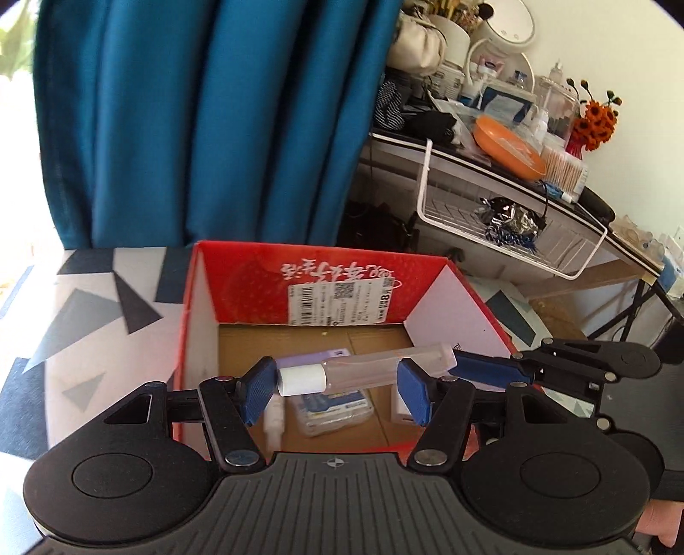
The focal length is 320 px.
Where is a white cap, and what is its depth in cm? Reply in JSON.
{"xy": [295, 380], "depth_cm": 14.5}
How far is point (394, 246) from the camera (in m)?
0.838
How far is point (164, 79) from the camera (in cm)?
24.4
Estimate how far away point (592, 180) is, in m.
0.772
